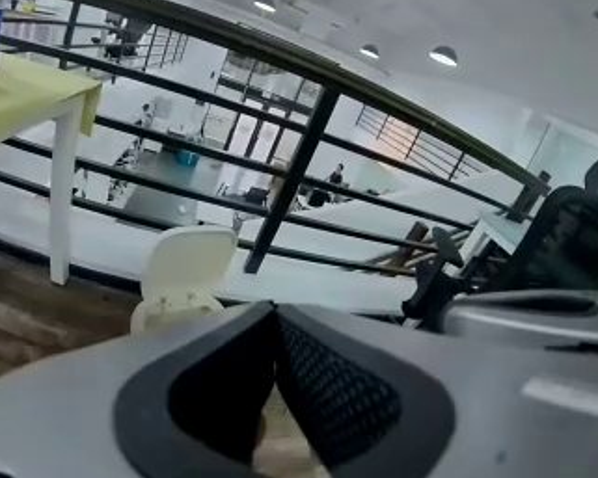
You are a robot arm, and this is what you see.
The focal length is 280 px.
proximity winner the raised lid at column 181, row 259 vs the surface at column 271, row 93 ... the raised lid at column 181, row 259
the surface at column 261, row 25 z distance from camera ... 557 cm
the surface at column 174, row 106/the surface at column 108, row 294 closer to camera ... the surface at column 108, row 294
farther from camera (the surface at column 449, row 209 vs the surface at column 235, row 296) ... the surface at column 449, row 209
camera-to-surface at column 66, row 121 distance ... 53 cm
